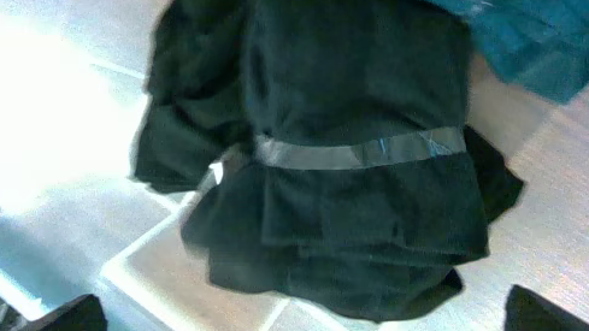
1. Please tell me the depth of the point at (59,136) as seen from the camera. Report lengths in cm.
31.8 cm.
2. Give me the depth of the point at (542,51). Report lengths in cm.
19.0 cm.
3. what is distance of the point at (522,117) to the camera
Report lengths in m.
0.244 m.
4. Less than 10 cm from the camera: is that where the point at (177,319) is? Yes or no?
No.
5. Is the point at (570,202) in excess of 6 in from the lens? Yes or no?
Yes.
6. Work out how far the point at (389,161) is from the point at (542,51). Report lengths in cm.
9.7 cm.
